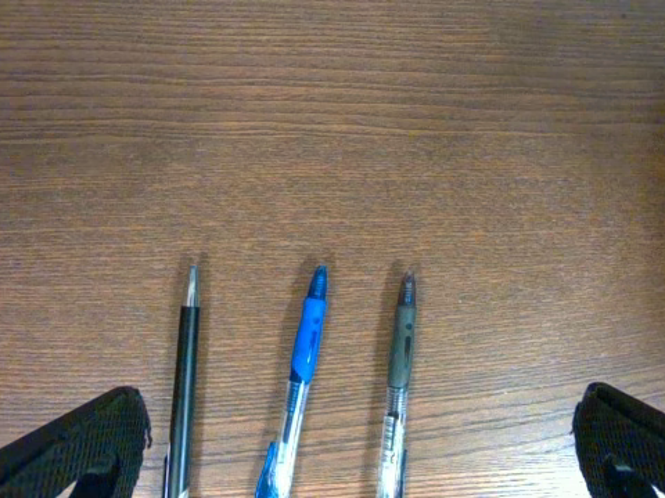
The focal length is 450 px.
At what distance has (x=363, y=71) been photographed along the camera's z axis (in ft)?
0.788

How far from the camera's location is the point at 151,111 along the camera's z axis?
23.7 centimetres

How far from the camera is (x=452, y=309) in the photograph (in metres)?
0.231

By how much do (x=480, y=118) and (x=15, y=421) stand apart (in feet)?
0.910

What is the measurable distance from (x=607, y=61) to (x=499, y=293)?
5.80 inches

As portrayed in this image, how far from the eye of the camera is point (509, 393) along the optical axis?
228mm

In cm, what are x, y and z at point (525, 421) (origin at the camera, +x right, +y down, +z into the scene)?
(10.1, 9.0, 22.7)

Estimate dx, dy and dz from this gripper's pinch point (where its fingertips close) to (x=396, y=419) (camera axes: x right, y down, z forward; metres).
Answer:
(0.026, 0.050, 0.124)

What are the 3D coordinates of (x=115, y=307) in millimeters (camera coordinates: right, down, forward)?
(-106, 29, 229)

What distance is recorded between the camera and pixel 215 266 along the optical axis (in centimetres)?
23.1

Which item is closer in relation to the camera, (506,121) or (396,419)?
(396,419)

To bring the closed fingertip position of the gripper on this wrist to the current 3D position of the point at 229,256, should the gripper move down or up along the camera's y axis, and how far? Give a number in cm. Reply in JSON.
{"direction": "up", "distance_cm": 3.0}

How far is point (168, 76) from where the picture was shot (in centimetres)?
23.9

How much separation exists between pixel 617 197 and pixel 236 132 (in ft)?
0.686

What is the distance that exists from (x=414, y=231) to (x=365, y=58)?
3.82 inches

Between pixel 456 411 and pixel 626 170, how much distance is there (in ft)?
0.533

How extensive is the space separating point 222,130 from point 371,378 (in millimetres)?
148

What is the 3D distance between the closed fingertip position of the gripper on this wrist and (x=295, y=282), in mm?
139

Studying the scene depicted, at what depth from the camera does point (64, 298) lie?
22.9 centimetres

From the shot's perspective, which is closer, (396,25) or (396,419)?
(396,419)

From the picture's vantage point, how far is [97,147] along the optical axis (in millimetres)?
235

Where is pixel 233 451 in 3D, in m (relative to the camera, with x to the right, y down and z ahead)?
(-0.048, 0.100, 0.224)

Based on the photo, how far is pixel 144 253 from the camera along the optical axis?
0.231m

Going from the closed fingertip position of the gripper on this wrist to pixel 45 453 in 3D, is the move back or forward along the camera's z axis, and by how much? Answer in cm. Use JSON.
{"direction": "back", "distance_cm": 2.6}
